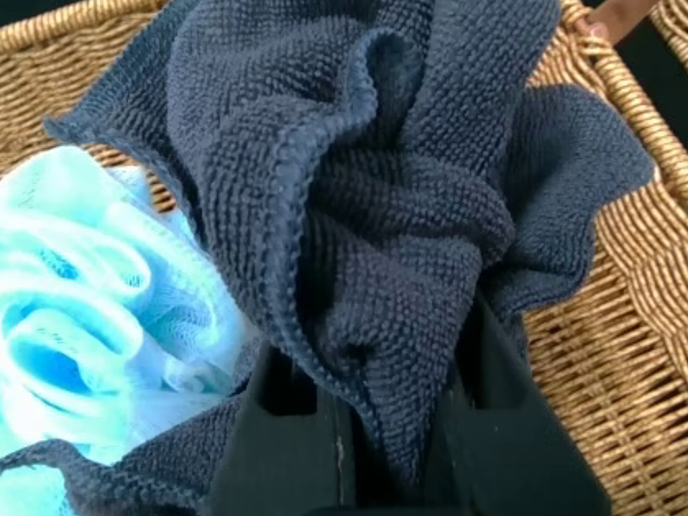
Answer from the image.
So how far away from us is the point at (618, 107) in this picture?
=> Close to 21.2 centimetres.
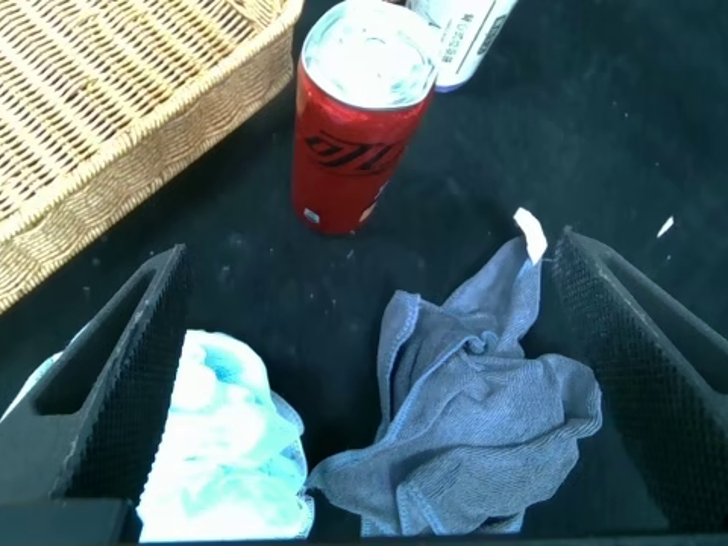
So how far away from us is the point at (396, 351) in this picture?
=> Close to 28.1 centimetres.
